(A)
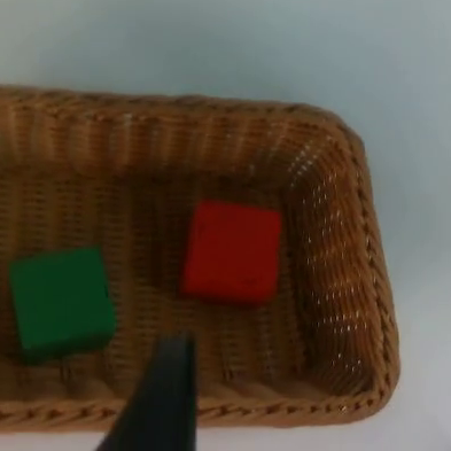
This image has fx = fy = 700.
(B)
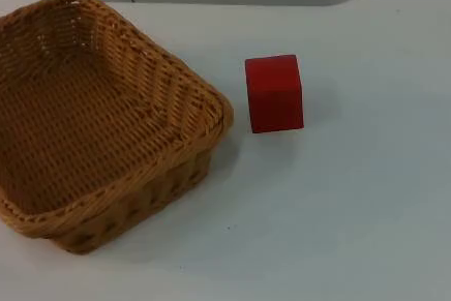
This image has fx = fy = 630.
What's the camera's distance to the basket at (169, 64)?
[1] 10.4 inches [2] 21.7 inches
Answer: [2] 21.7 inches
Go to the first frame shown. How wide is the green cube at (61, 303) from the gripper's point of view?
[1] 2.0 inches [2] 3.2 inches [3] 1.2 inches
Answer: [1] 2.0 inches
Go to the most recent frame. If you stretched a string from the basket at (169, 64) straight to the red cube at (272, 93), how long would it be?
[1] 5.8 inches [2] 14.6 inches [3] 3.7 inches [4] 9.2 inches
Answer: [3] 3.7 inches
